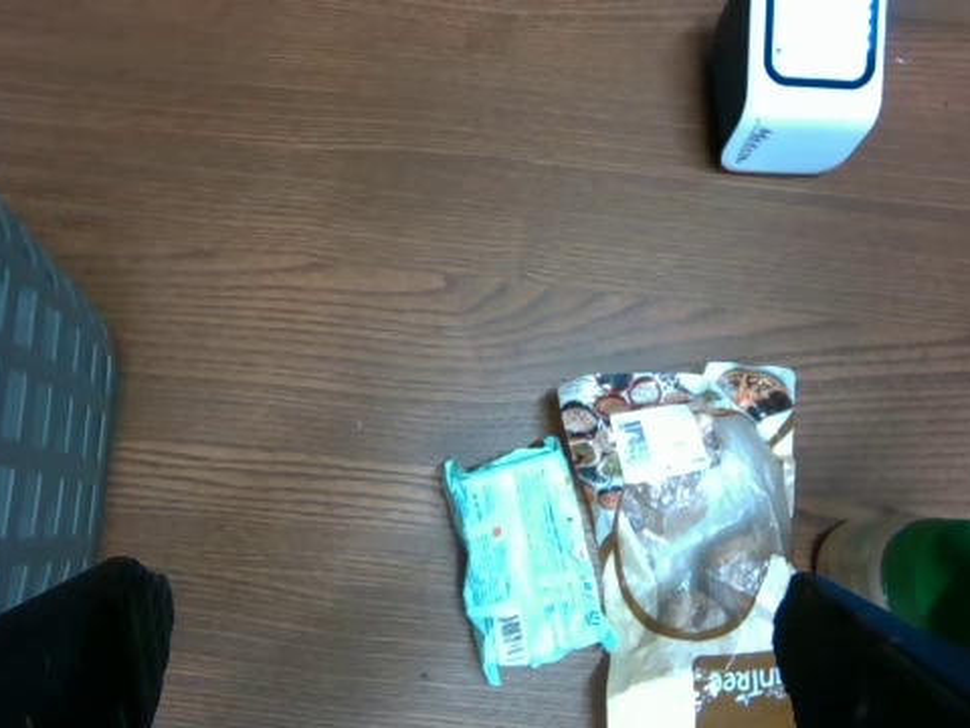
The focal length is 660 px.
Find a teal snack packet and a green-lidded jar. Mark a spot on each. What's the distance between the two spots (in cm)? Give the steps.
Teal snack packet: at (532, 603), depth ≈ 36.0 cm
Green-lidded jar: at (940, 569), depth ≈ 31.7 cm
Gap across the image ≈ 19.8 cm
Depth gap = 36.0 − 31.7 = 4.3 cm
Total distance = √(gap across the image² + depth gap²) = √(19.8² + 4.3²) = 20.3 cm
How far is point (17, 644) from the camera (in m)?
0.068
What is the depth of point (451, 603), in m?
0.377
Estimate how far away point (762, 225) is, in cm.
45.3
